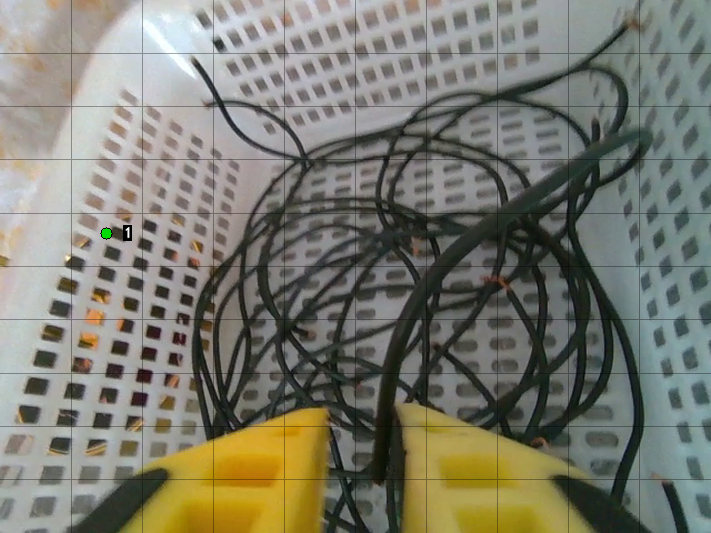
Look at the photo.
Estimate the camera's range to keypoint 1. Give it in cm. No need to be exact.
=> 20
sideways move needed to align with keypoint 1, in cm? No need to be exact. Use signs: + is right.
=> -12
